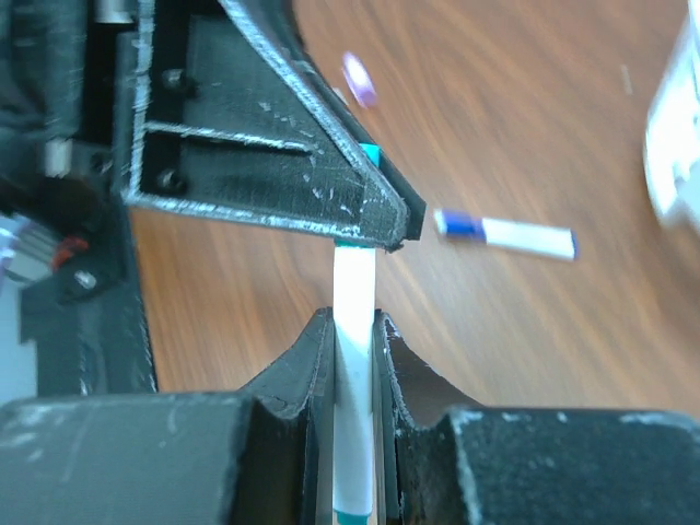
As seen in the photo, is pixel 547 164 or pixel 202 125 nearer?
pixel 202 125

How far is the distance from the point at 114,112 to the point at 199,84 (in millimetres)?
26

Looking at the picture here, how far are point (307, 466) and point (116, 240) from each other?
0.445 meters

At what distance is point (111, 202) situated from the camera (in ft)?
1.497

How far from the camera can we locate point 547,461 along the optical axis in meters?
0.031

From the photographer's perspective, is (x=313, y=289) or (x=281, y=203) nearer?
(x=281, y=203)

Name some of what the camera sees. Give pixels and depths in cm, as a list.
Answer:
- blue cap (459, 223): 36.6 cm

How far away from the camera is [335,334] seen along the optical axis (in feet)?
0.412

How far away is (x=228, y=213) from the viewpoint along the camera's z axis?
0.408 ft

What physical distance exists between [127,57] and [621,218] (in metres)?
0.353

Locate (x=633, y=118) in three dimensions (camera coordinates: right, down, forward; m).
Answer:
(0.242, -0.133, 0.375)

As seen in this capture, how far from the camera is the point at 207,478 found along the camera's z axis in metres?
0.032

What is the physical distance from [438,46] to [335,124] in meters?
0.414

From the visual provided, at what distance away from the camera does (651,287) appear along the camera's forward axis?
313 mm

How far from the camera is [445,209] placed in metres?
0.378

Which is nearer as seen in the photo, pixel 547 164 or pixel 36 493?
pixel 36 493

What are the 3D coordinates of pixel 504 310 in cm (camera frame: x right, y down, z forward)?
(11.2, 3.1, 33.0)

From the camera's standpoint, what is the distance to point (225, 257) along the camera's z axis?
0.408 m
